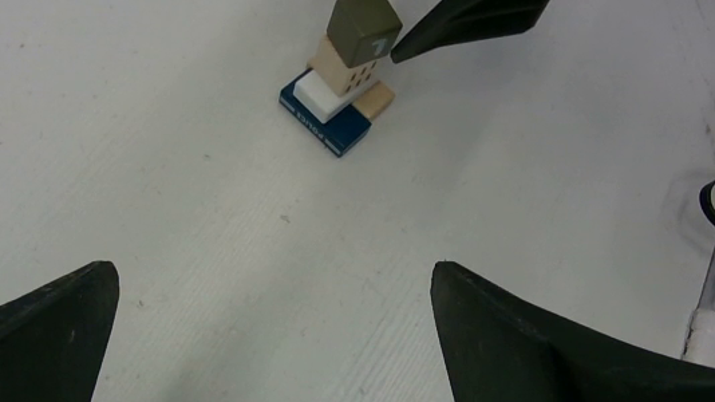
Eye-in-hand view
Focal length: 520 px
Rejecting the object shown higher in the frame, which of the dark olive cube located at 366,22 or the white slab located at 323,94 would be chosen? the white slab
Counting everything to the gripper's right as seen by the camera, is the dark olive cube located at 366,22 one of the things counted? yes
